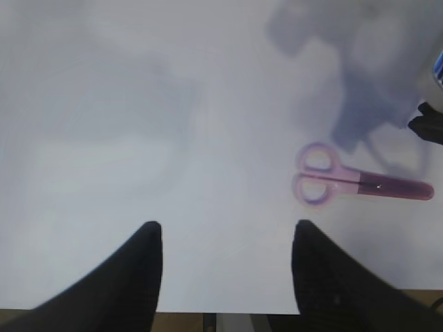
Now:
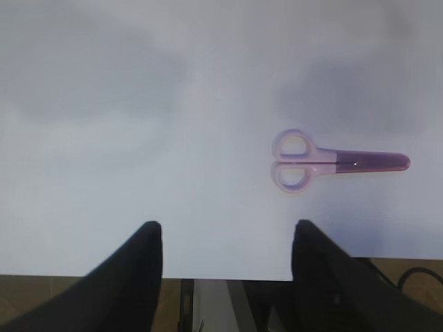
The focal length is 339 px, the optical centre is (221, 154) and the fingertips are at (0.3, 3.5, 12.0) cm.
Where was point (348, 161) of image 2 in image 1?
[371, 182]
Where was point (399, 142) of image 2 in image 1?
[424, 171]
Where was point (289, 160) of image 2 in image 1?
[312, 173]
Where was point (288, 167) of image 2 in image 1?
[309, 181]
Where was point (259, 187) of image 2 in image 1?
[280, 202]
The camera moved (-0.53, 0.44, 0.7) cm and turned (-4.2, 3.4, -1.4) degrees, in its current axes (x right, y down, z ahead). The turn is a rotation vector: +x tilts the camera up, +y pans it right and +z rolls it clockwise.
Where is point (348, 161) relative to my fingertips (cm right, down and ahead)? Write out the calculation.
In image 1: (371, 182)
Lens distortion: small
Without the rotation = (371, 182) rotated by (4.2, -3.4, 1.4) degrees = (347, 160)
Parallax in x = 347 − 348 = -1 px, too small to triangulate
Depth by eye ≈ 30.1 cm
Right of the camera ≈ 11.1 cm
Down from the camera ≈ 0.6 cm
Offset = (right, down, depth) − fingertips = (11.1, 0.6, 30.1) − (0.3, 3.5, 12.0) = (10.8, -2.9, 18.1) cm
Is that point where the fingertips would close? no
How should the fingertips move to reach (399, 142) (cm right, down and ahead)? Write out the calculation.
In image 1: (424, 171)
Lens distortion: small
Without the rotation = (424, 171) rotated by (4.2, -3.4, 1.4) degrees = (397, 151)
Parallax in y = 151 − 142 = 9 px, too small to triangulate
Depth by eye ≈ 30.8 cm
Right of the camera ≈ 15.9 cm
Down from the camera ≈ -1.1 cm
Offset = (right, down, depth) − fingertips = (15.9, -1.1, 30.8) − (0.3, 3.5, 12.0) = (15.6, -4.6, 18.8) cm
Is that point where the fingertips would close? no
